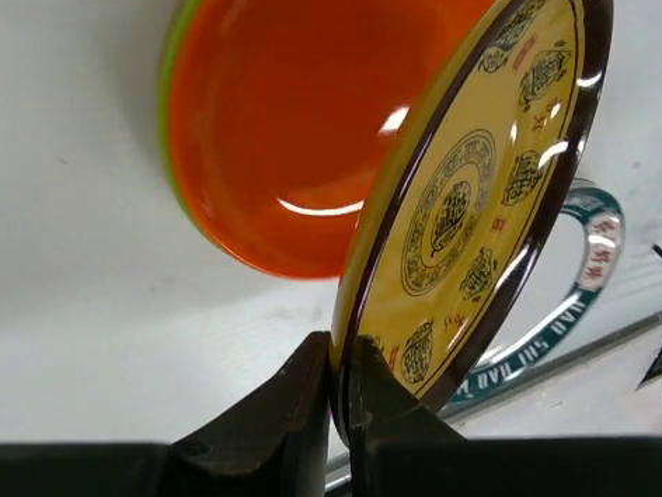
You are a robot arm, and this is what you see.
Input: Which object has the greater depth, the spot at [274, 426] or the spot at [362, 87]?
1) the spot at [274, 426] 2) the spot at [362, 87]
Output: 2) the spot at [362, 87]
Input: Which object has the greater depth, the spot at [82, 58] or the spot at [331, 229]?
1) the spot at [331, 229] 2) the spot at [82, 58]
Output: 1) the spot at [331, 229]
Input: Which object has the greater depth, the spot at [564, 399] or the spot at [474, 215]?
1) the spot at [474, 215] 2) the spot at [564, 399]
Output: 2) the spot at [564, 399]
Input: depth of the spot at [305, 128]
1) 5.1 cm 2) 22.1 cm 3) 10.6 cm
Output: 2) 22.1 cm
